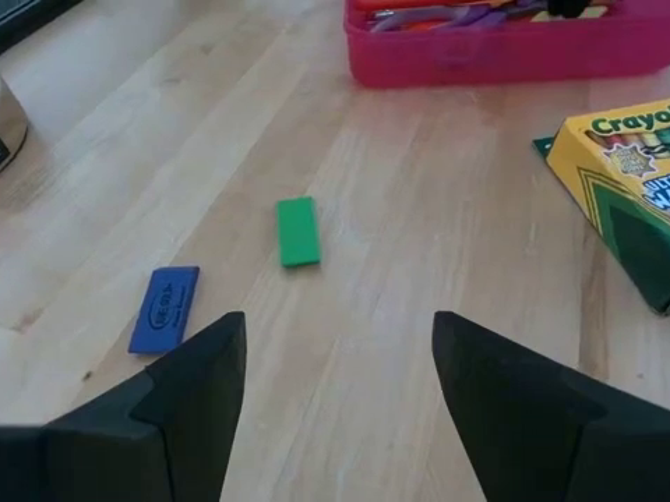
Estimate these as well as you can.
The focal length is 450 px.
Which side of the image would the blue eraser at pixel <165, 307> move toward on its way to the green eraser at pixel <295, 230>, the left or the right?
right

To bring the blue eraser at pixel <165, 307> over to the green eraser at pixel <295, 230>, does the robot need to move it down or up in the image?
up

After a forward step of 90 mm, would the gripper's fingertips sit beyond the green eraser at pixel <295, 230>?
no

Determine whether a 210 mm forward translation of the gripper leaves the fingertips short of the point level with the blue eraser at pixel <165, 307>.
no

